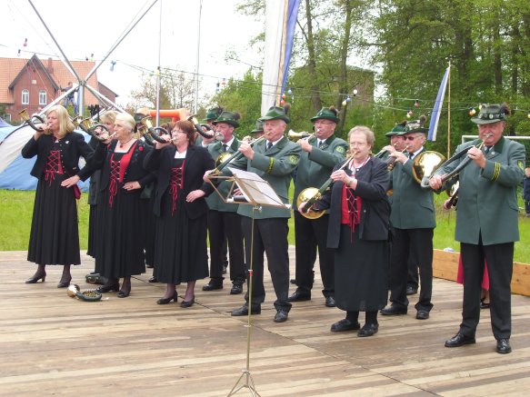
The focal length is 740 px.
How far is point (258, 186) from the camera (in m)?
4.719
